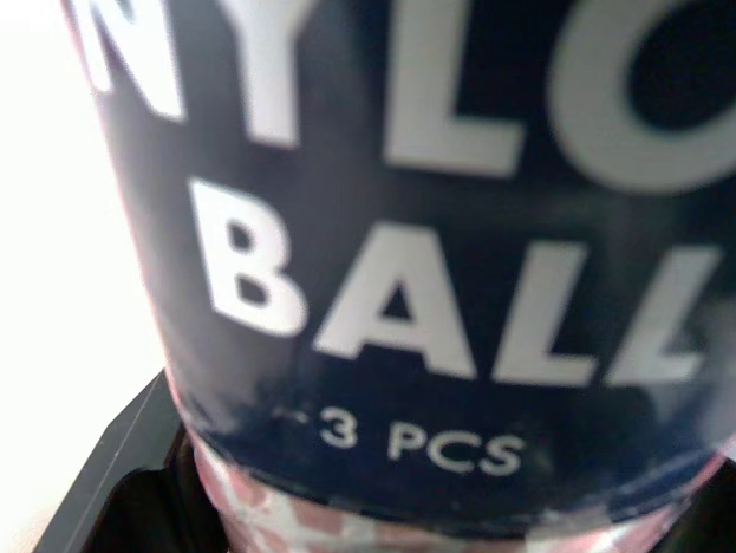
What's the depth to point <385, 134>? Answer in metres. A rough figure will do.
0.04 metres
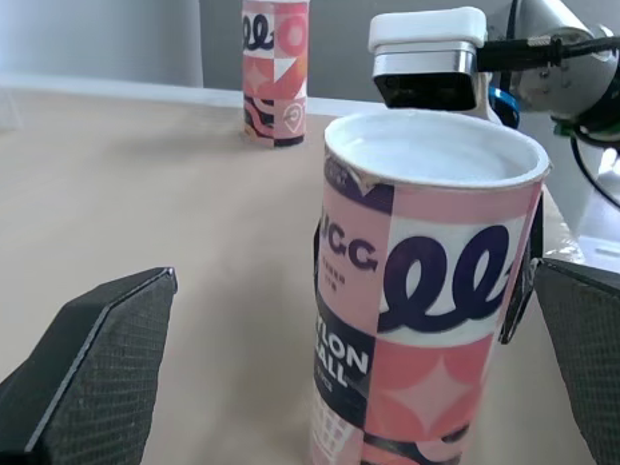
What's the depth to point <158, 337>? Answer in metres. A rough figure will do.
0.09 metres
